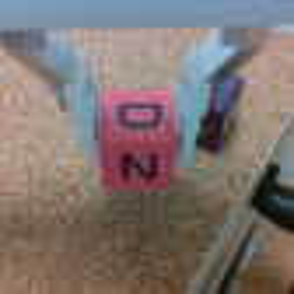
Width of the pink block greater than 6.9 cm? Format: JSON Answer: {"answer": false}
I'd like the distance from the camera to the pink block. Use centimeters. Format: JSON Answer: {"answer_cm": 17.0}
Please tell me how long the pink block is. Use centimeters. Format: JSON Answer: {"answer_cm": 5.3}
